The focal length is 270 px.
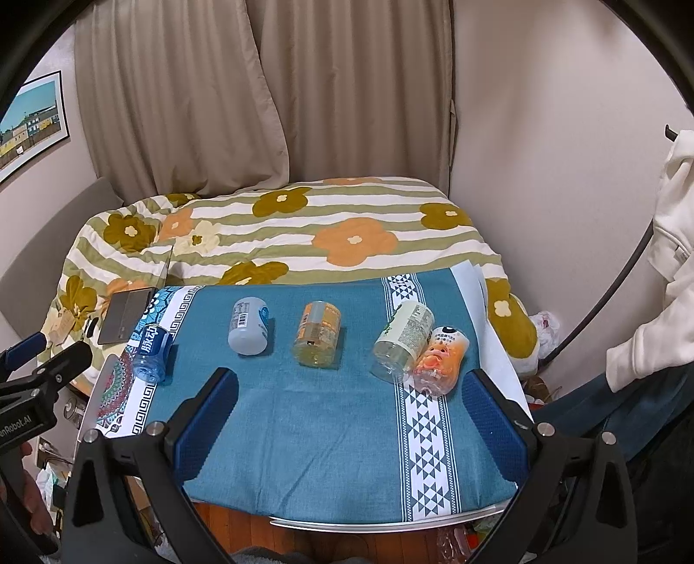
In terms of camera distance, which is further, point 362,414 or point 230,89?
point 230,89

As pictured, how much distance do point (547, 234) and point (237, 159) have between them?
1.496 meters

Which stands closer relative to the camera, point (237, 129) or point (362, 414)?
point (362, 414)

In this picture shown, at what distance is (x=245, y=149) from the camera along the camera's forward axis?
1.203m

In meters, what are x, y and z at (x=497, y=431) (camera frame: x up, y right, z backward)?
(-0.049, 0.054, -0.076)

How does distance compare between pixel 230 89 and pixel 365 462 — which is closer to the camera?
pixel 365 462

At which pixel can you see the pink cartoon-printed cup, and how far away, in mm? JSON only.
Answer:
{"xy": [438, 361], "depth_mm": 314}

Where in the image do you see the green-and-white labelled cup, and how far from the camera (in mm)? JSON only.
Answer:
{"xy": [404, 342], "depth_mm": 336}

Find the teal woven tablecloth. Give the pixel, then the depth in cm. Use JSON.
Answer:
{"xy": [303, 417], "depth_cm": 33.0}

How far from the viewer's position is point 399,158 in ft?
4.535

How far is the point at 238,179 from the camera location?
52.96 inches

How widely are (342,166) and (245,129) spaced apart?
590 mm

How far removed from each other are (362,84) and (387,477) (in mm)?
1542

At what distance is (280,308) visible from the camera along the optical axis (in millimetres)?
473

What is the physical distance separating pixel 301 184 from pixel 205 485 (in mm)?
1316

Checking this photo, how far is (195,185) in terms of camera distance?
140.4 centimetres

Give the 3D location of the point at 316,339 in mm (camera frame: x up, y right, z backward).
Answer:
(-60, -42, -353)

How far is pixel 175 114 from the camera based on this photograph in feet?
3.279

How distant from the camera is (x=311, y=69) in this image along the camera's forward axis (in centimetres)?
97.2

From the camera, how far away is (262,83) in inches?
36.03
